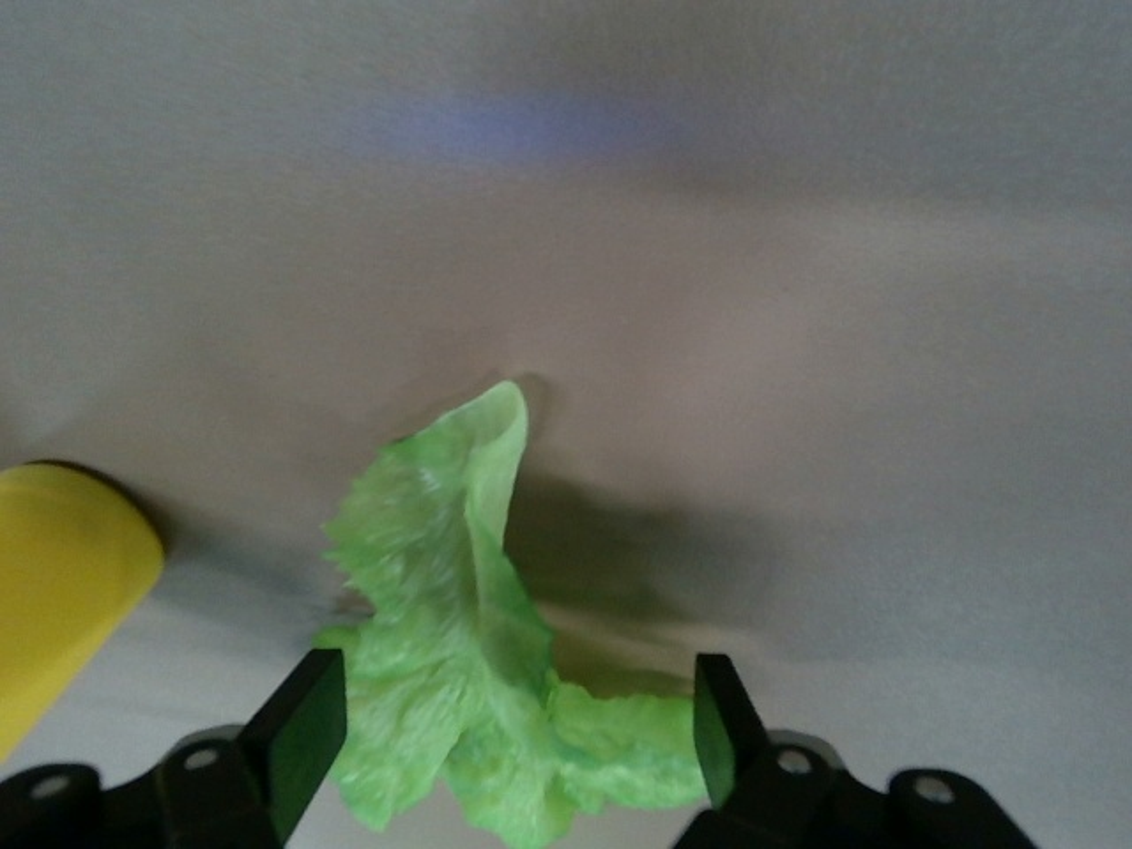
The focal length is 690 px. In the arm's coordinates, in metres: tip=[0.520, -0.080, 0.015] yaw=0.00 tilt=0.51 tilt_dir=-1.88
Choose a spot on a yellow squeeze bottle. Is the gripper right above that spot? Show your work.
Yellow squeeze bottle: pixel (52, 582)
Spot straight below the gripper: (525, 676)
Gap right in the picture ≈ -0.110 m
Gap up in the picture ≈ 0.023 m
Picture right, in the arm's axes = (cos(yaw), sin(yaw)) = (cos(0.00), sin(0.00)) = (1.000, 0.000)
Picture up, in the arm's axes = (-sin(yaw), cos(yaw)) = (0.000, 1.000)
Move = gap right · picture right + gap up · picture up = -0.110 · (1.000, 0.000) + 0.023 · (0.000, 1.000) = (-0.110, 0.023) m
Target = tip + move = (0.520, -0.080) + (-0.110, 0.023) = (0.410, -0.057) m
Length of the move = √((-0.110)² + 0.023²) = 0.112 m
Lined up (within 0.02 m)? 0.112 ≥ 0.02, so no
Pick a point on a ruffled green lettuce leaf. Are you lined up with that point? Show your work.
Ruffled green lettuce leaf: pixel (460, 673)
Spot straight below the gripper: (525, 676)
Gap right in the picture ≈ -0.019 m
Gap up in the picture ≈ -0.009 m
Picture right, in the arm's axes = (cos(yaw), sin(yaw)) = (cos(0.00), sin(0.00)) = (1.000, 0.000)
Picture up, in the arm's axes = (-sin(yaw), cos(yaw)) = (0.000, 1.000)
Move = gap right · picture right + gap up · picture up = -0.019 · (1.000, 0.000) + (-0.009) · (0.000, 1.000) = (-0.019, -0.009) m
Target = tip + move = (0.520, -0.080) + (-0.019, -0.009) = (0.501, -0.089) m
Length of the move = √((-0.019)² + (-0.009)²) = 0.021 m
Lined up (within 0.02 m)? 0.021 ≥ 0.02, so no
